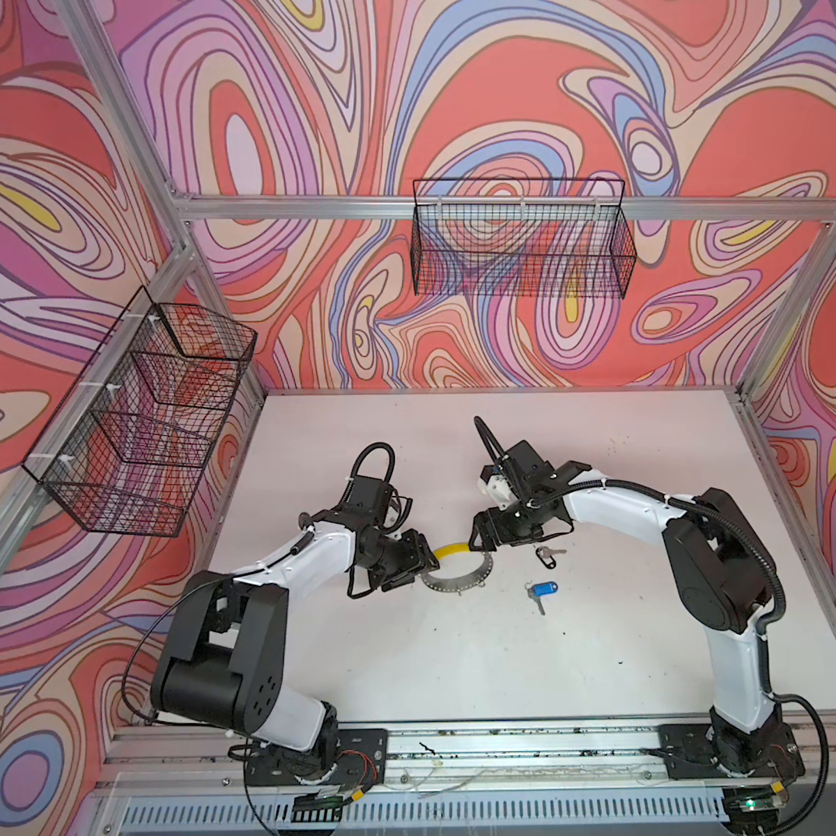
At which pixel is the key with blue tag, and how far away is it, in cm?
(549, 588), 91.9 cm
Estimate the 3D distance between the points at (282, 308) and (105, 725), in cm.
79.6
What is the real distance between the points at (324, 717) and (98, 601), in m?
0.393
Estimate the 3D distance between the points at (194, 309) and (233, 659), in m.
0.620
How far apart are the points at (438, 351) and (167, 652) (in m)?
0.869
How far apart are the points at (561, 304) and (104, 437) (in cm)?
86.1
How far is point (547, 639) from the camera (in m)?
0.865
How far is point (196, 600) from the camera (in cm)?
45.9
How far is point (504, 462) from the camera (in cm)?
80.8
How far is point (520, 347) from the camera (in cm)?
120.7
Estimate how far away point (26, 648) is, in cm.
62.3
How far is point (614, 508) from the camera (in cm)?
63.2
